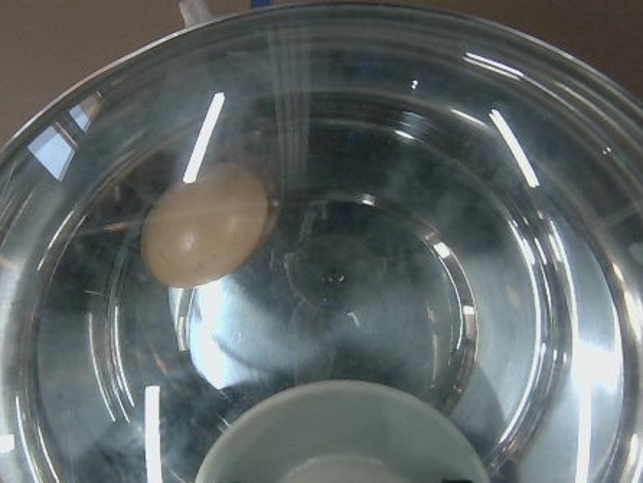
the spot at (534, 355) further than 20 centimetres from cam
Yep.
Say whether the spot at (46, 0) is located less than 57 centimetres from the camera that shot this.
Yep.
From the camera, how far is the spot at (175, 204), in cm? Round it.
23 centimetres.
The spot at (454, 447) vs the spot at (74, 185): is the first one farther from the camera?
Nope.
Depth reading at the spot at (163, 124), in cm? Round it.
20 centimetres.
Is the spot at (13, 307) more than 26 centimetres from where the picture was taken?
Nope.
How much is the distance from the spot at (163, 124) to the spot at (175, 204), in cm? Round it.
3 centimetres.
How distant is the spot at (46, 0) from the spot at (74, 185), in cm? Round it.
16 centimetres.
